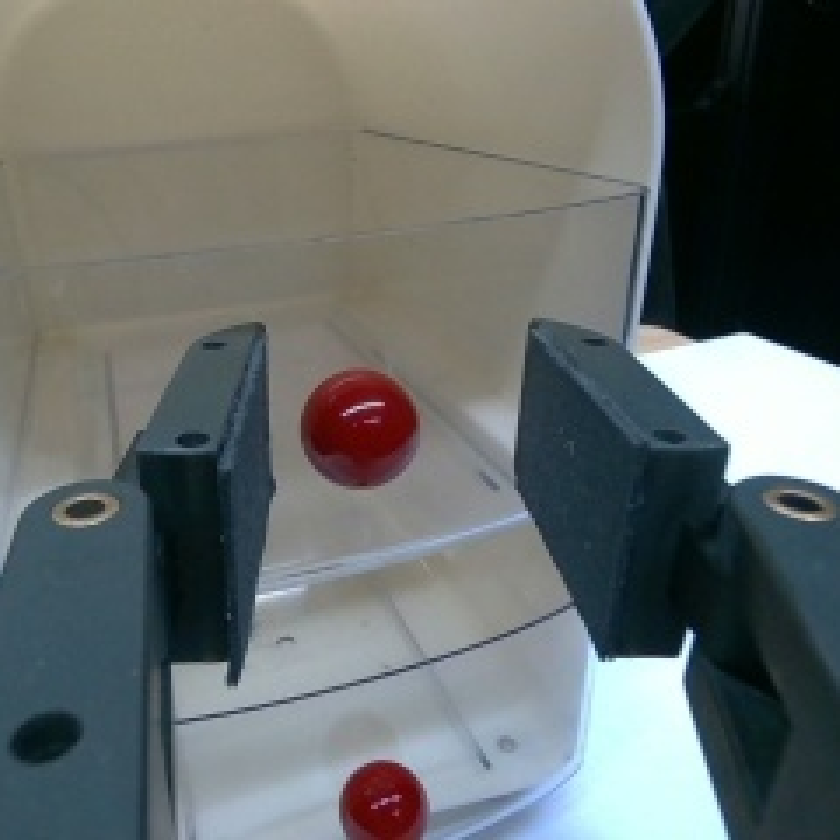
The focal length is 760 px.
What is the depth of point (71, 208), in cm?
24.6
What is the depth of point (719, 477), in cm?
7.3
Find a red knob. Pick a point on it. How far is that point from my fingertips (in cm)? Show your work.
Where the fingertips would meet: at (410, 433), depth ≈ 11.2 cm
Red knob: at (358, 428), depth ≈ 9.9 cm
Ahead = object depth − fingertip depth = 9.9 − 11.2 = -1.3 cm
Right of the fingertips ≈ -0.8 cm
Down from the fingertips ≈ -0.1 cm
Total distance = √(ahead² + right² + down²) = √((-1.3)² + (-0.8)² + (-0.1)²) = 1.5 cm
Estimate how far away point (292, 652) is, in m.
0.24
